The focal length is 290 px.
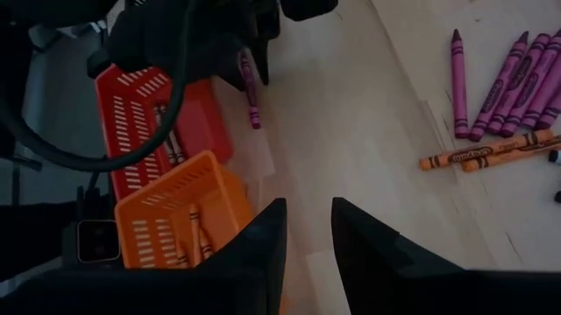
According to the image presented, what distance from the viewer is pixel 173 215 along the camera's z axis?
295 millimetres

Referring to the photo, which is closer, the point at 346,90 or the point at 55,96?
the point at 346,90

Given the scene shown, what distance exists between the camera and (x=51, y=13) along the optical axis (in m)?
0.13

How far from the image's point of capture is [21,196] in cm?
165.7

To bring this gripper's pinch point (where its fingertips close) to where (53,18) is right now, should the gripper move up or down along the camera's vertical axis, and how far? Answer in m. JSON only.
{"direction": "up", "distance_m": 0.083}

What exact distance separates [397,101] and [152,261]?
0.26 m

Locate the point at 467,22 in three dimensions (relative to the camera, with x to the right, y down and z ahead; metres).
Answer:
(0.155, -0.114, 0.236)

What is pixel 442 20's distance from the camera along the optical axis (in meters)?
0.24

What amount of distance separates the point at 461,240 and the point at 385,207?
0.186 feet

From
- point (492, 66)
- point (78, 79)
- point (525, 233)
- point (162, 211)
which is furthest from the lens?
point (78, 79)

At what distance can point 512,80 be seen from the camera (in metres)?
0.21

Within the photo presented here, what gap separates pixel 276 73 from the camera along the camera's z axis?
294mm

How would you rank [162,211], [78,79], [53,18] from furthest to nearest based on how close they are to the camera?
1. [78,79]
2. [162,211]
3. [53,18]

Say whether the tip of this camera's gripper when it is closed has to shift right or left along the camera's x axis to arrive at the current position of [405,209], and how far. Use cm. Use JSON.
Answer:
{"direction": "right", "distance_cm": 8.7}

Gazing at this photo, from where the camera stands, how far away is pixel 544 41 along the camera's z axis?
208 millimetres

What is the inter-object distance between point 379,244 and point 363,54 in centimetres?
23.3

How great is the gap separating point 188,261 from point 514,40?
0.34 m

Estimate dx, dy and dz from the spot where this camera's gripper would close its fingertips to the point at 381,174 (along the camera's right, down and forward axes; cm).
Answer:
(7.2, -0.6, 12.7)

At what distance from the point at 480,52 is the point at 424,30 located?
0.05 metres

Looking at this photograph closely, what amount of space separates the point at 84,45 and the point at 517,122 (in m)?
2.20

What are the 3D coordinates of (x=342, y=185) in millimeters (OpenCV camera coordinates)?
(52, 23, 246)

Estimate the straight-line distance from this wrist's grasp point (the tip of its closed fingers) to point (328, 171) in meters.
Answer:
0.15

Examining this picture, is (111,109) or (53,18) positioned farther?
(111,109)

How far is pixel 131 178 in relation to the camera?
282 mm

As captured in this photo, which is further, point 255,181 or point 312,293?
point 255,181

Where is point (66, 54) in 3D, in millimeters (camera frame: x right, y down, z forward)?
(-1375, -666, 1803)

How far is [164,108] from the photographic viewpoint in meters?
0.33
